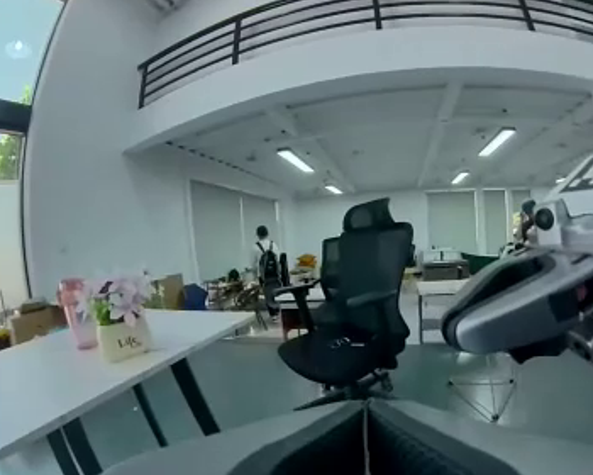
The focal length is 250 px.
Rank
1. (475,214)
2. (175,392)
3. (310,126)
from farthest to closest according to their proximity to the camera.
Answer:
1. (475,214)
2. (310,126)
3. (175,392)

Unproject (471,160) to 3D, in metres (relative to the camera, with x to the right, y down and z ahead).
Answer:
(3.336, -1.667, 4.244)

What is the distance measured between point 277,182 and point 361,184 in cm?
179.4

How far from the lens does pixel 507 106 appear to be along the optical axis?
2.39m

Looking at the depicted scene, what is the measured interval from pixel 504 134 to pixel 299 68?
2.76m

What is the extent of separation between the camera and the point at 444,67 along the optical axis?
1729mm

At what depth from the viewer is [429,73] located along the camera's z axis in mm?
1853

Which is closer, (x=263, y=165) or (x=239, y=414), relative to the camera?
(x=239, y=414)

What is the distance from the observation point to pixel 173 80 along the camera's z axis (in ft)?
9.96

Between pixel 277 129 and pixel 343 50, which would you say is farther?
pixel 277 129

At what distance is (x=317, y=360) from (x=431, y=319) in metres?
1.43

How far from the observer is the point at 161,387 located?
72.92 inches

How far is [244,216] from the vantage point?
5465 millimetres

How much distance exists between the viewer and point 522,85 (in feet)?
6.33

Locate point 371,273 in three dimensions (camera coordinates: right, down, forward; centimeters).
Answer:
(38.6, 18.5, 127.0)

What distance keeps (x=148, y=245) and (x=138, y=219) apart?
0.36m

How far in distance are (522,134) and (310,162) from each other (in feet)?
11.93

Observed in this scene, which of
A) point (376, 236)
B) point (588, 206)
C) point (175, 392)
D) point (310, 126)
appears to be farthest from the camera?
point (310, 126)

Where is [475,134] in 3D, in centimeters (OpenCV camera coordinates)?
(262.5, -170.6, 324.4)

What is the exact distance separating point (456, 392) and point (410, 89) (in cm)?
286.0

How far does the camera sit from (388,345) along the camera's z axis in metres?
0.92

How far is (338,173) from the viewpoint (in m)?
5.03

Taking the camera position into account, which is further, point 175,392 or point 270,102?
point 270,102
